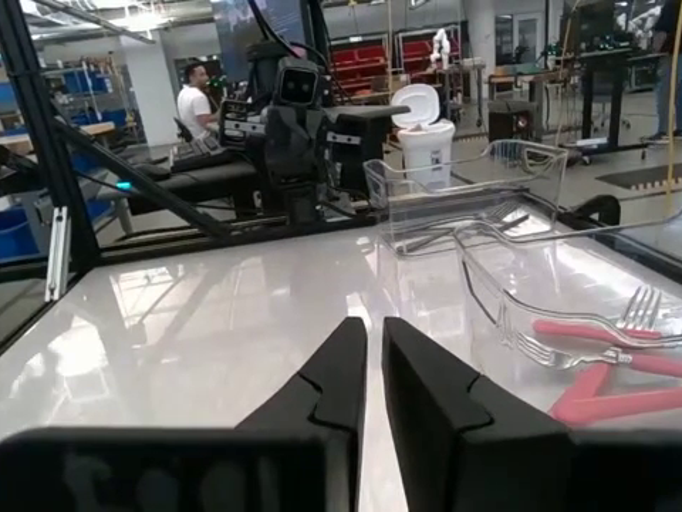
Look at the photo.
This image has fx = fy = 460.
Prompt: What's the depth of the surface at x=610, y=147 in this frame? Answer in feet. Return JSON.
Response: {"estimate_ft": 13.1}

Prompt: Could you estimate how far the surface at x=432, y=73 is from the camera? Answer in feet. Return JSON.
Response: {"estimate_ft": 13.0}

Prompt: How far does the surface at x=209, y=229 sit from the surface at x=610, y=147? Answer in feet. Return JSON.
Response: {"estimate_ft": 13.9}

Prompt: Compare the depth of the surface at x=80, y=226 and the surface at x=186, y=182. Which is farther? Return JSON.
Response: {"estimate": "surface at x=186, y=182"}

